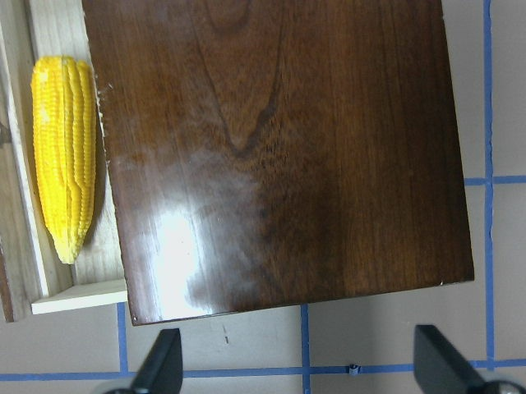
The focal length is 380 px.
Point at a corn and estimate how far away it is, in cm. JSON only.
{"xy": [62, 81], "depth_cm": 33.2}
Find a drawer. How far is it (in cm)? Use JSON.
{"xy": [39, 285], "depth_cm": 34.3}
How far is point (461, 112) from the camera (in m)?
0.486
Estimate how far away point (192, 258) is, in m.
0.282
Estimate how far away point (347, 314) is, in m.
0.495
